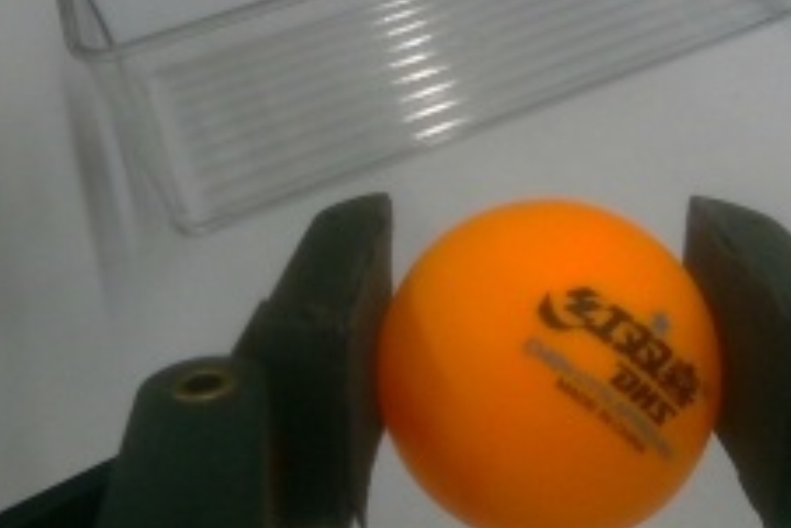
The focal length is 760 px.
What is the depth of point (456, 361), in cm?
6.8
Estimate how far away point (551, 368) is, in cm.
6.6
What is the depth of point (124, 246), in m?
0.242
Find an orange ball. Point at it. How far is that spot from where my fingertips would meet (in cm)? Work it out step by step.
Where the fingertips would meet: at (527, 261), depth ≈ 11.2 cm
Orange ball: at (547, 354), depth ≈ 6.6 cm
Ahead = object depth - fingertip depth = 6.6 - 11.2 = -4.6 cm
Right of the fingertips ≈ -0.2 cm
Down from the fingertips ≈ 0.5 cm
Straight-line distance = √(ahead² + right² + down²) = √((-4.6)² + (-0.2)² + 0.5²) = 4.6 cm
